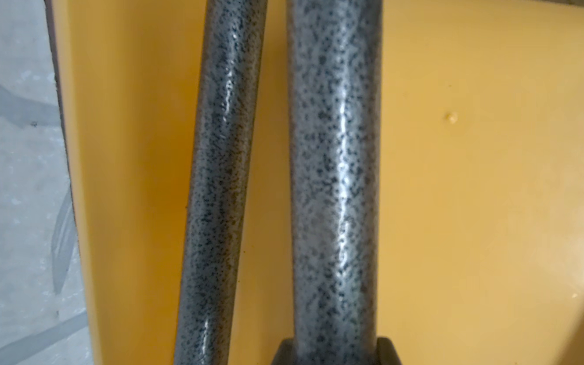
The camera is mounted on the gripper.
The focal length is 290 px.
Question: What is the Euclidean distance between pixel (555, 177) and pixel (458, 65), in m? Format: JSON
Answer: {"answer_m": 0.054}

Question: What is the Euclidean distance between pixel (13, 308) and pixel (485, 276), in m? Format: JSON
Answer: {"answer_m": 0.383}

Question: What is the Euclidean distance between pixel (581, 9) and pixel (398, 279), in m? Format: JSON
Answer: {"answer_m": 0.120}

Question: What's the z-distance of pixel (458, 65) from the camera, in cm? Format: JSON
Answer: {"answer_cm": 10.7}

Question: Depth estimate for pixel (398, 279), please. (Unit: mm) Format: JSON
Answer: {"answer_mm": 138}

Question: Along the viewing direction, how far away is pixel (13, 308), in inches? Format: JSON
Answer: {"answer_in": 12.0}

